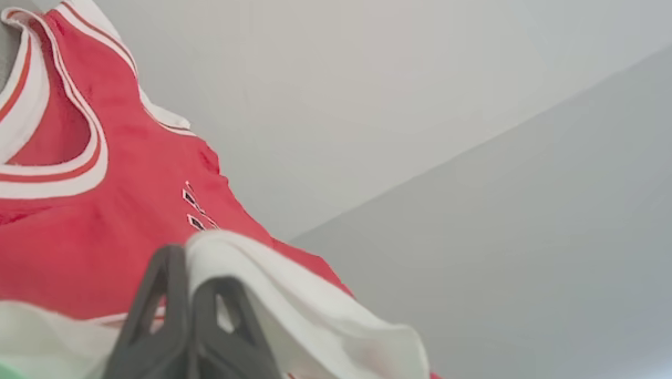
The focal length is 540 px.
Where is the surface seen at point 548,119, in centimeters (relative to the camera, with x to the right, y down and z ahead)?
(26.3, -9.2, 77.3)

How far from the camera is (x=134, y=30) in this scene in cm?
56.1

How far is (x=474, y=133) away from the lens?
2.519ft

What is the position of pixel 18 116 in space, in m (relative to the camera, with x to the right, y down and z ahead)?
(-0.147, -0.034, 0.228)

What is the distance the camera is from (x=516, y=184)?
84.8 cm

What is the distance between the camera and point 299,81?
25.97 inches

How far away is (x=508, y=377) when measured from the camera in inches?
49.02

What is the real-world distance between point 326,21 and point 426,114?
19.4cm

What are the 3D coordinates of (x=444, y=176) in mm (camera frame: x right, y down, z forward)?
(144, -20, 814)

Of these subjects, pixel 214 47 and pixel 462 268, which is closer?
pixel 214 47

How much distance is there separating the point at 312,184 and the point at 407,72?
7.88 inches

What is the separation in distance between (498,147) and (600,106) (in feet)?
0.414

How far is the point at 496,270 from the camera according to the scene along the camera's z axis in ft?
3.215

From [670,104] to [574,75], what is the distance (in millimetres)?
147

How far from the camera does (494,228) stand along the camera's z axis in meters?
0.907

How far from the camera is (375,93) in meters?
0.695

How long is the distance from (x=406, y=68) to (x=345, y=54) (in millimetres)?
78

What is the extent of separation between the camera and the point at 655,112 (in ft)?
2.614

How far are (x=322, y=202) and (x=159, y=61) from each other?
32.3cm
